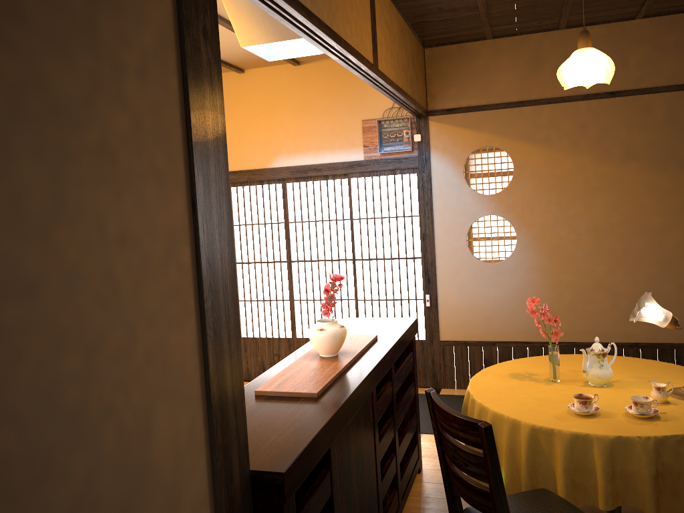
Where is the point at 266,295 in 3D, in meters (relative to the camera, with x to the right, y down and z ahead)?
(-1.04, 0.77, 8.11)

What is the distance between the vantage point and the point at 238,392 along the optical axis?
165 centimetres

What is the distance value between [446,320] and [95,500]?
4419mm

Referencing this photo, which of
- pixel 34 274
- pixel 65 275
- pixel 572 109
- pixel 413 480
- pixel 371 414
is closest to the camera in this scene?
pixel 34 274

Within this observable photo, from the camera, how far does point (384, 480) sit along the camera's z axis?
285 centimetres

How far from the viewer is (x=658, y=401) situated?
9.12ft

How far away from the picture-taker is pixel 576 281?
4.96 meters

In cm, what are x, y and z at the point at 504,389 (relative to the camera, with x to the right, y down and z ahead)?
(85, 79, 311)

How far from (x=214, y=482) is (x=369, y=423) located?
3.95 ft

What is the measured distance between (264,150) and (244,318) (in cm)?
330

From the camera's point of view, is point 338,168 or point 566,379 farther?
point 338,168

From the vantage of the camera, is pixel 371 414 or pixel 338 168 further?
pixel 338 168

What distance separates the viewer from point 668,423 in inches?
100

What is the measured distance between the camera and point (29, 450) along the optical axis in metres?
0.98

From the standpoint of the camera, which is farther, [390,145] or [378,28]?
[390,145]

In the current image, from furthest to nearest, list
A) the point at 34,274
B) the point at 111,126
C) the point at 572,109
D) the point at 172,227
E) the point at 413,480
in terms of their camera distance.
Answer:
the point at 572,109, the point at 413,480, the point at 172,227, the point at 111,126, the point at 34,274

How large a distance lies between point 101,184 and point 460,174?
14.1ft

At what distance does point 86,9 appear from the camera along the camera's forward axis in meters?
1.15

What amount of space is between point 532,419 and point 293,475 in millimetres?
1377

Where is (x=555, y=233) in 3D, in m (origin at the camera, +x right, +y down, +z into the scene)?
(1.79, -0.05, 4.98)

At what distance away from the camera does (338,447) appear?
2.21 meters

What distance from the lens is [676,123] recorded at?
4.66 metres

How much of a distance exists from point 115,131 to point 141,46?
23 cm
